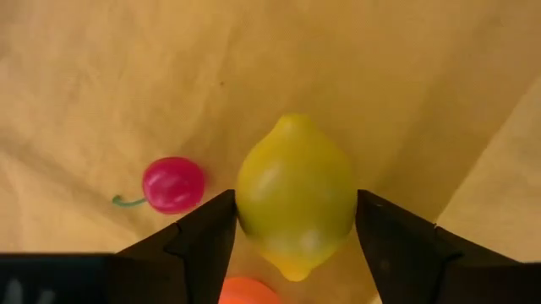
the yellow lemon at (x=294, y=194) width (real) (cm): 4.7
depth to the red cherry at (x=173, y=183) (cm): 11.1
